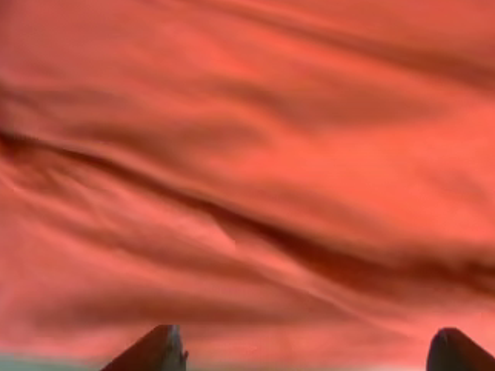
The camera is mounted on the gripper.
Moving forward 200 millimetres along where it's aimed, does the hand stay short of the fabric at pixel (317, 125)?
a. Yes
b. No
b
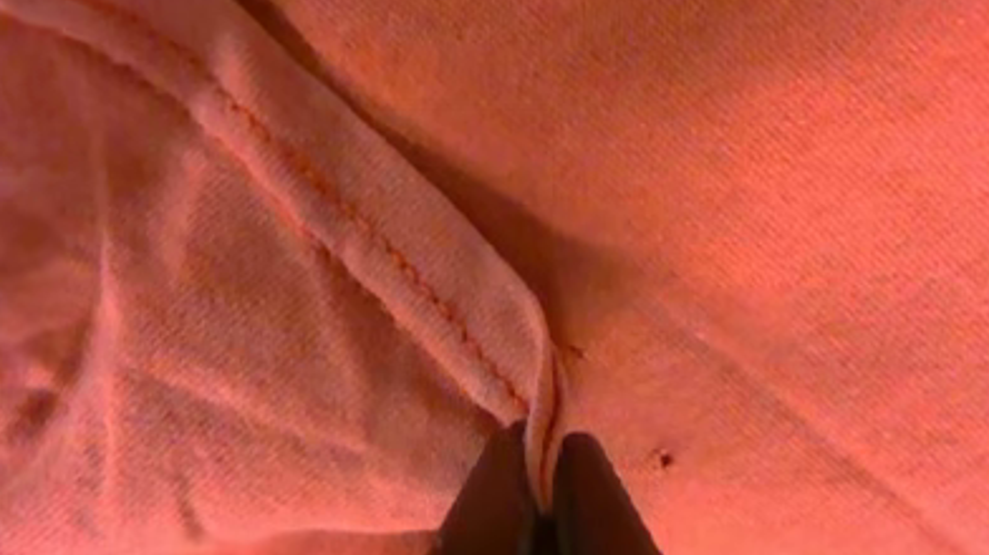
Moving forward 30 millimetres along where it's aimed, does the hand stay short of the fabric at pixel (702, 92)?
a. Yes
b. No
b
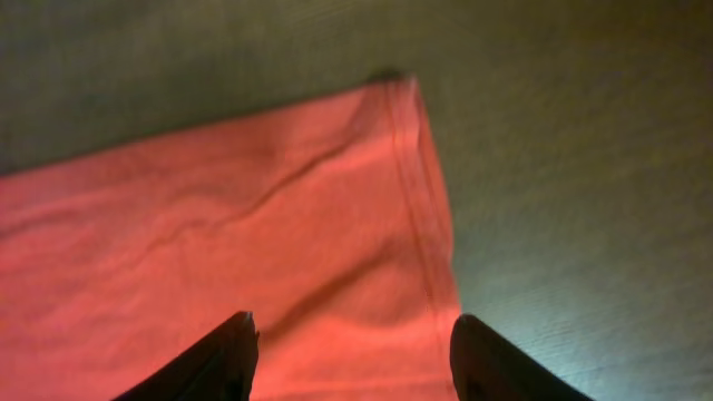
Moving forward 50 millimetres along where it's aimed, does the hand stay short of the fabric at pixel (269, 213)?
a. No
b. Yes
b
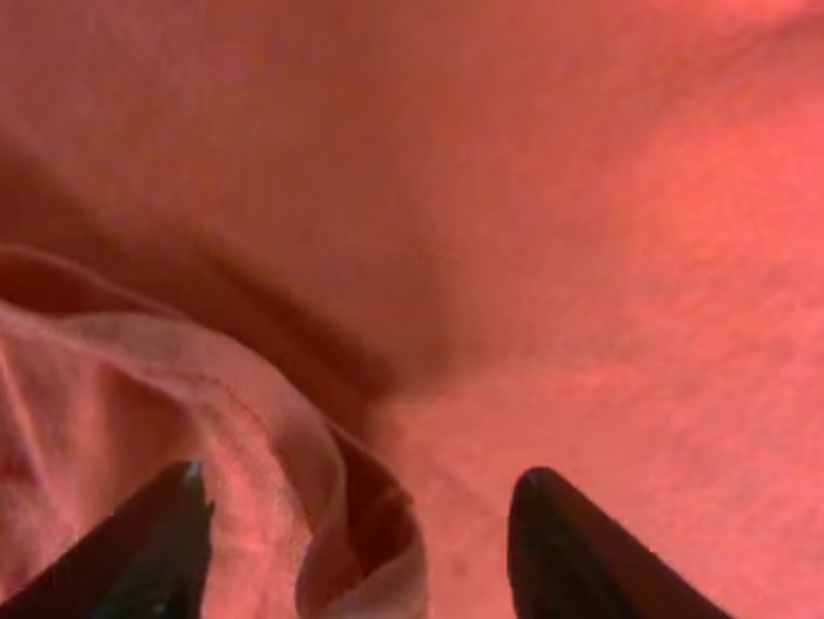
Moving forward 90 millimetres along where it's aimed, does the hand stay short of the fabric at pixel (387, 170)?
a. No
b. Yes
a
